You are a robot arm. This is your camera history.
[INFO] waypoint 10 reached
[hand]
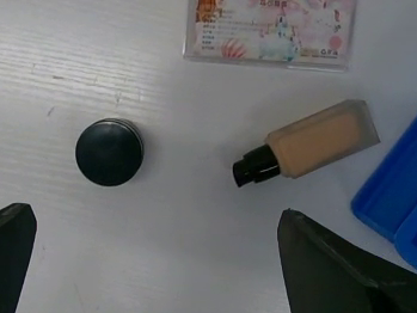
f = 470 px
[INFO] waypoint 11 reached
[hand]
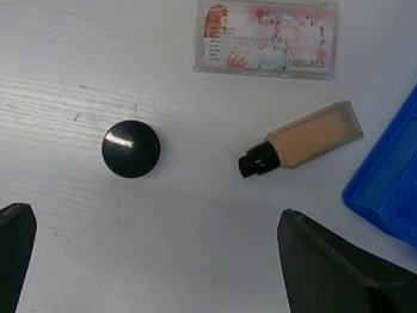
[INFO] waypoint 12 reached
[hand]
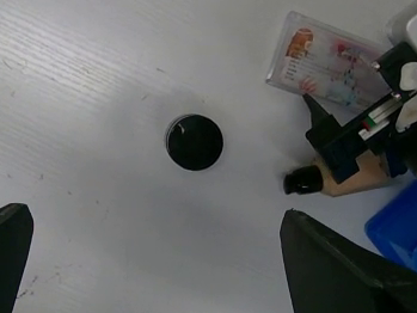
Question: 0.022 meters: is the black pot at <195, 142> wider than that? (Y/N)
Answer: Y

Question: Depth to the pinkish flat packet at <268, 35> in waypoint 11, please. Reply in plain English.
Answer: From the lens, the pinkish flat packet at <268, 35> in waypoint 11 is about 0.388 meters away.

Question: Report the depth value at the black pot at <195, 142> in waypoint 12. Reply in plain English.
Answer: The distance from the camera to the black pot at <195, 142> in waypoint 12 is 0.377 meters.

